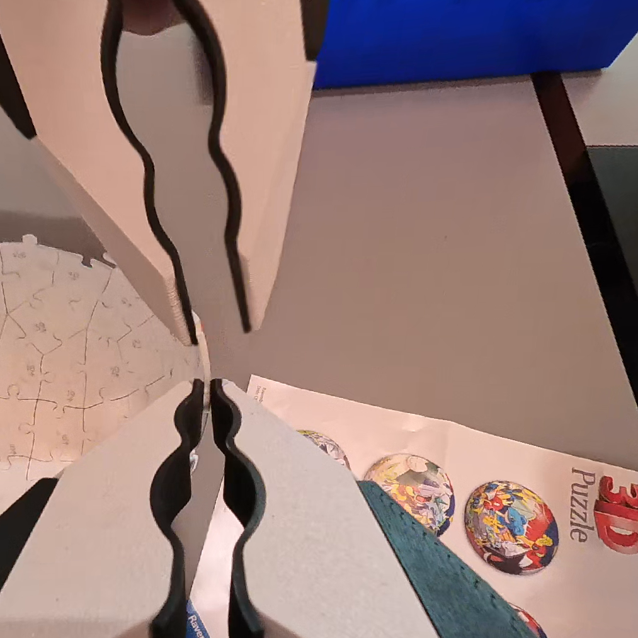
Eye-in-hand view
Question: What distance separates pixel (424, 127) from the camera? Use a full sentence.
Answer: Along the camera's viewing axis, pixel (424, 127) is 403 millimetres out.

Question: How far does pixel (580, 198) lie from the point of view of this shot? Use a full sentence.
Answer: The camera depth at pixel (580, 198) is 398 millimetres.

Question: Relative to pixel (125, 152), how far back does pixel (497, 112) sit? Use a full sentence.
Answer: The range offset of pixel (497, 112) beyond pixel (125, 152) is 299 millimetres.

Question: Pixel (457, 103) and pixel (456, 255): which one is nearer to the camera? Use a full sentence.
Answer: Checking pixel (457, 103) against pixel (456, 255), the one with less depth is pixel (456, 255).

